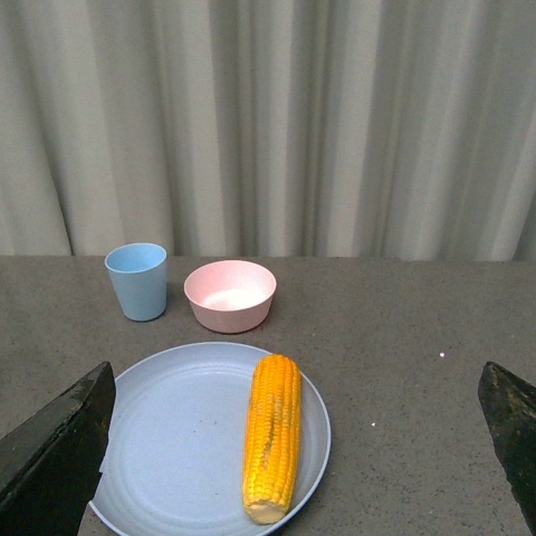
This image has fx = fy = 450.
From the viewpoint of this photo, the corn is 36.5 cm away.
The vertical component of the corn's offset from the gripper axis, in the wrist image, is 23.5 cm down.
